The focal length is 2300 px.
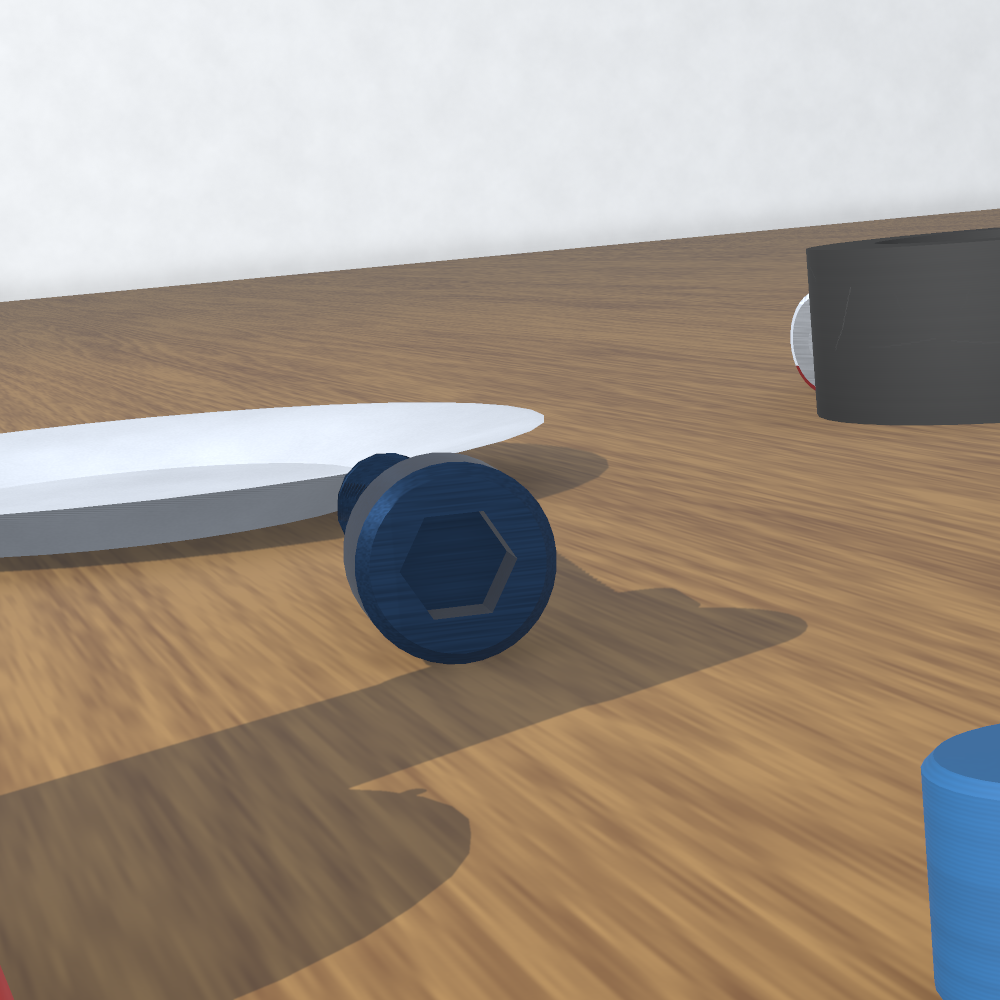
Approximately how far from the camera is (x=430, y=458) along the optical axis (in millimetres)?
353

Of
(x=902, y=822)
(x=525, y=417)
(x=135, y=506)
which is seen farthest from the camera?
(x=525, y=417)

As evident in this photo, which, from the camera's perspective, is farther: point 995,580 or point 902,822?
point 995,580

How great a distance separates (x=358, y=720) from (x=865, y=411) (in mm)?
340

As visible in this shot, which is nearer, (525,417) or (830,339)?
(525,417)

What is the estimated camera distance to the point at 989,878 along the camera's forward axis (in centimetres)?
18.0

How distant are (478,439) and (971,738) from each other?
0.36 metres

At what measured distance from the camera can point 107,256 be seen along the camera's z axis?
2.87m

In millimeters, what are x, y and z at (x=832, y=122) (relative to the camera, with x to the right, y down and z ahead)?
(454, -515, 3133)

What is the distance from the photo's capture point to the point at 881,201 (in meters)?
3.17

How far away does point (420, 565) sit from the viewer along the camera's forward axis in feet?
1.16

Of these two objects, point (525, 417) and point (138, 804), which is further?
point (525, 417)

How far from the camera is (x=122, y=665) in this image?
0.37 meters

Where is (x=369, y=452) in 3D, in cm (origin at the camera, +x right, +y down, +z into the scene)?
(-3.4, -1.3, 60.4)

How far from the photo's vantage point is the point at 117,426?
669 mm

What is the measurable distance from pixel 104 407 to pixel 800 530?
534 millimetres

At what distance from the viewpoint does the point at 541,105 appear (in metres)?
3.01

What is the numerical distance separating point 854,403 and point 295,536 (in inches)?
7.67

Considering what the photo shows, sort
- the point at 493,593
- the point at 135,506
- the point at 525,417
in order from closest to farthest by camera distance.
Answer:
1. the point at 493,593
2. the point at 135,506
3. the point at 525,417

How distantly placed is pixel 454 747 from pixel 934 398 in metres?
0.34

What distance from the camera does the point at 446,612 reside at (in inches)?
13.80

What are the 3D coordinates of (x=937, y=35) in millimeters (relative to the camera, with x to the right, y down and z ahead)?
(604, -641, 3166)
